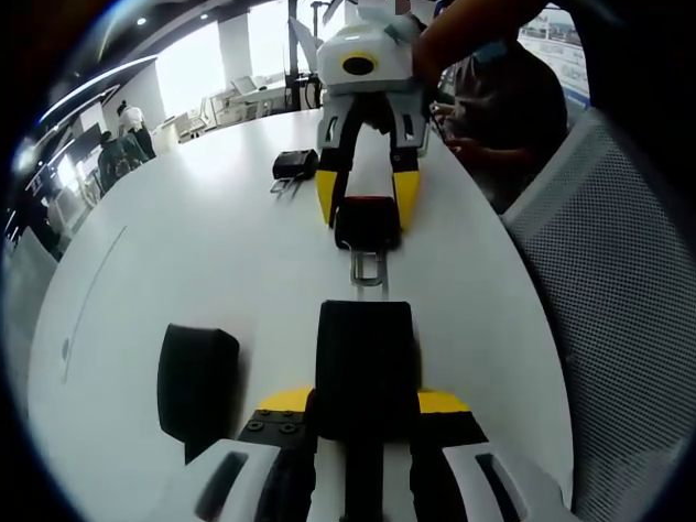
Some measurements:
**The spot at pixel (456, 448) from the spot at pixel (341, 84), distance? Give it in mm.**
~245 millimetres.

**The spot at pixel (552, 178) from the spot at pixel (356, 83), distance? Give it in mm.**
~207 millimetres.

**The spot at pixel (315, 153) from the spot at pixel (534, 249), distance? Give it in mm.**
~272 millimetres.

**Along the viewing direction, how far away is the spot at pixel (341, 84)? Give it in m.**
~0.162 metres.

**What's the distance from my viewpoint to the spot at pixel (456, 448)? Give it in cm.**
~4.9 centimetres.

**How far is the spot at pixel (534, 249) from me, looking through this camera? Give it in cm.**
~17.8 centimetres.

